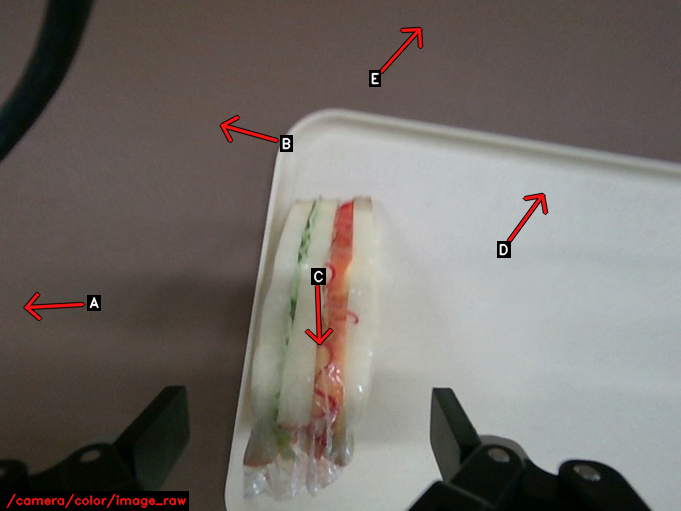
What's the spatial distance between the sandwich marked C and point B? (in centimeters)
Roughly 15.2 centimeters.
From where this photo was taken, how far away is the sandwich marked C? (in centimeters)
Around 17.5 centimeters.
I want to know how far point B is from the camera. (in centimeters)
Depth: 24.9 centimeters.
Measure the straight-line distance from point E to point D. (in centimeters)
12.2 centimeters or so.
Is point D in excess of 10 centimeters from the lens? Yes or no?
Yes.
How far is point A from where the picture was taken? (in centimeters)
The camera is 25.7 centimeters from point A.
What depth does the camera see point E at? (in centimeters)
I'd say 24.3 centimeters.
